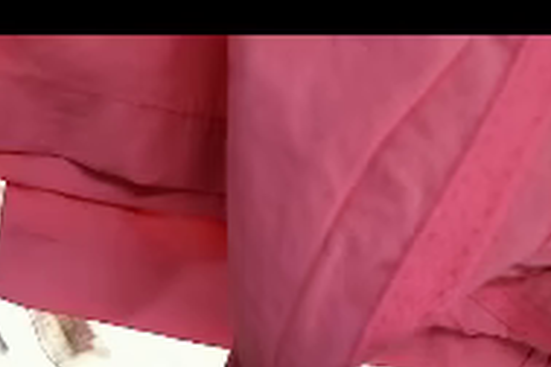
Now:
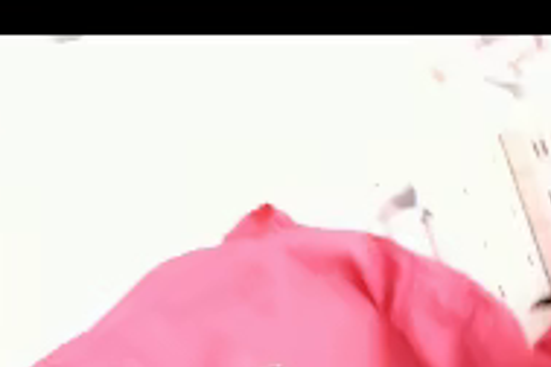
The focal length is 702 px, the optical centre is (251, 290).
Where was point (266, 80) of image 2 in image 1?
out of view
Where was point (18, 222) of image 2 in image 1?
out of view
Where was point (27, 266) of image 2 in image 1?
out of view
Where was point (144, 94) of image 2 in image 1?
out of view
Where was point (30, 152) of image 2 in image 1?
out of view
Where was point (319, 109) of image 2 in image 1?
out of view
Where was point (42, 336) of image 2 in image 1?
out of view
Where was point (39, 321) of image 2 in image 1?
out of view
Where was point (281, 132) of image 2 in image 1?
out of view
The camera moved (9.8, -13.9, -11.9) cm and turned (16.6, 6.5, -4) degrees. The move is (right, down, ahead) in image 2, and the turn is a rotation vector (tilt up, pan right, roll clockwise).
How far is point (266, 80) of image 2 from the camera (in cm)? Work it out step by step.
Match in image 1: out of view, so can't triangulate
Depth by eye ≈ 38.5 cm
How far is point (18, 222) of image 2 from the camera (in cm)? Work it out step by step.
Match in image 1: out of view, so can't triangulate
Depth by eye ≈ 34.6 cm
